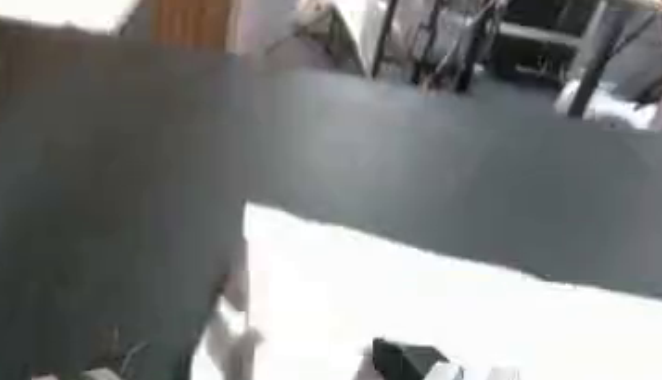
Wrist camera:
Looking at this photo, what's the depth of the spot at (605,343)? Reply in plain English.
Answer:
I'd estimate 11.8 inches.
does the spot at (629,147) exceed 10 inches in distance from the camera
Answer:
Yes.
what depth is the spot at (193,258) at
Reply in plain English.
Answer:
11.4 inches, roughly.
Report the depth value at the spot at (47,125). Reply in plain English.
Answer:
I'd estimate 14.5 inches.
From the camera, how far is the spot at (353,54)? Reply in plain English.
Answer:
About 151.5 inches from the camera.
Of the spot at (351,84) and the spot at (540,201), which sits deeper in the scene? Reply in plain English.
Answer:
The more distant is the spot at (351,84).
